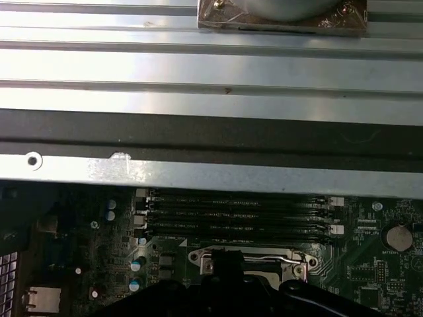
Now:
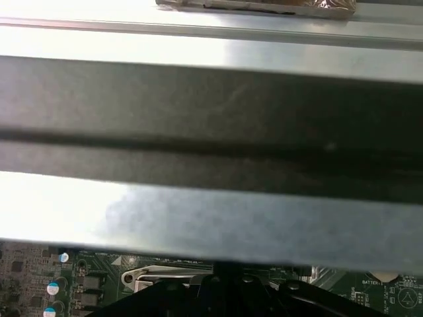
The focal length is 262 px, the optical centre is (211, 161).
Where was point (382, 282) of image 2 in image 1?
[398, 252]
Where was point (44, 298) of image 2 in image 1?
[126, 275]
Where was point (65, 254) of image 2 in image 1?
[144, 238]
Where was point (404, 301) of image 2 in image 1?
[416, 266]
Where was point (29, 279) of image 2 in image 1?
[112, 260]
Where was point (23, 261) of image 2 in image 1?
[106, 246]
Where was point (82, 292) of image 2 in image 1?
[157, 269]
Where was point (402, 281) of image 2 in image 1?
[414, 250]
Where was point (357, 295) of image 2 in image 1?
[379, 263]
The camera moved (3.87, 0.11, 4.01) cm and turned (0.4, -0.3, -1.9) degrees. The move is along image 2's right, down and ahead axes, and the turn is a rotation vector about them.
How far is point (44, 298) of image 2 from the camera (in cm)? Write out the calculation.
Same point in image 1: (126, 275)
Lens distortion: small
Without the rotation = (126, 275) rotated by (-0.4, 0.3, 1.9) degrees = (123, 274)
Parallax in x = 123 − 44 = 79 px
Pixels from centre = 123 − 211 = -88 px
Depth = (focal length × move right − pixels from centre × move ahead) / parallax = (262 × 3.87 − (-88) × 4.01) / 79 = (1013.94 − (-352.88)) / 79 = 1366.82 / 79 = 17.3 cm
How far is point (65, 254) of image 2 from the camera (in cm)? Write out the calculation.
Same point in image 1: (144, 238)
Lens distortion: small
Without the rotation = (144, 238) rotated by (-0.4, 0.3, 1.9) degrees = (143, 238)
Parallax in x = 143 − 65 = 78 px
Pixels from centre = 143 − 211 = -68 px
Depth = (focal length × move right − pixels from centre × move ahead) / parallax = (262 × 3.87 − (-68) × 4.01) / 78 = (1013.94 − (-272.68)) / 78 = 1286.62 / 78 = 16.5 cm
